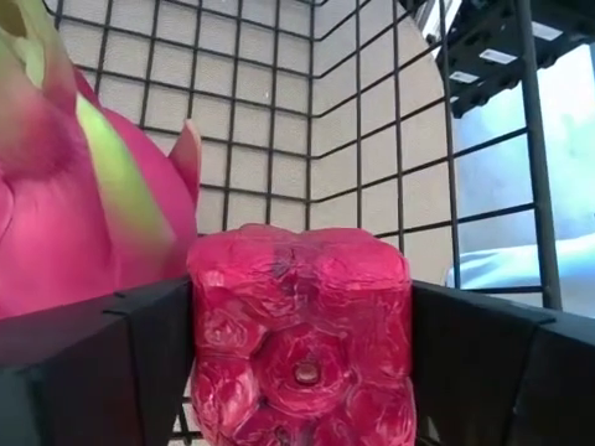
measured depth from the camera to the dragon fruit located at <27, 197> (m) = 0.105
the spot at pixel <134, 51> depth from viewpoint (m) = 0.233
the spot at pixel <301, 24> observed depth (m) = 0.286
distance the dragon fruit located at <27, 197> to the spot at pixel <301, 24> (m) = 0.238
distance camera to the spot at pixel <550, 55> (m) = 0.444
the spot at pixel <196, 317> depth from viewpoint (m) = 0.096
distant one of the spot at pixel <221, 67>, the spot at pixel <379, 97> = spot at pixel <379, 97>
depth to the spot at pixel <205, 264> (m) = 0.098
